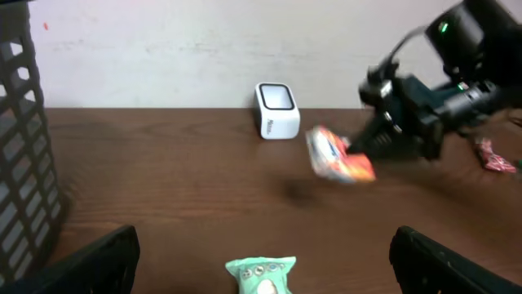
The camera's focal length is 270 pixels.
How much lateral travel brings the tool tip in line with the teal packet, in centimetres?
0.3 cm left
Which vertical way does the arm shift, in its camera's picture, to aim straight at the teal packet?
down
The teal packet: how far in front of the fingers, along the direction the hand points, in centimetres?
14.1 cm
